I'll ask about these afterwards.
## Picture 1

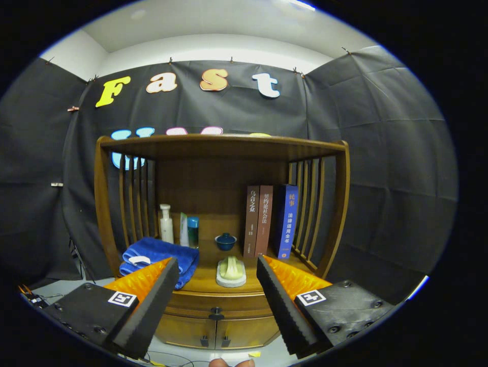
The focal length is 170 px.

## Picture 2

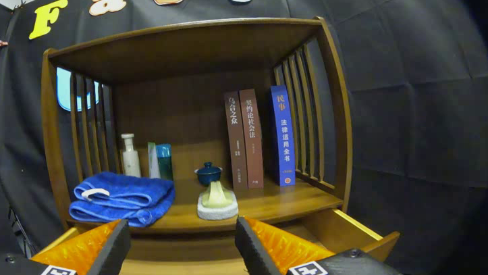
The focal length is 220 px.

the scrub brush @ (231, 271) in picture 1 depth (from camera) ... 33.9 centimeters
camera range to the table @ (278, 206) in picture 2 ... 40.3 centimeters
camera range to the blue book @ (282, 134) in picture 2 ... 51.1 centimeters
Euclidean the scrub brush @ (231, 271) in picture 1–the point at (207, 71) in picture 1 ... 133.7 centimeters
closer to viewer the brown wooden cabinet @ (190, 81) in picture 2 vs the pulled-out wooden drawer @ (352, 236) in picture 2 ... The pulled-out wooden drawer
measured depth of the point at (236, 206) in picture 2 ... 37.3 centimeters
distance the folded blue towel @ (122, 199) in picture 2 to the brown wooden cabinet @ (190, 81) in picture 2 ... 45.2 centimeters
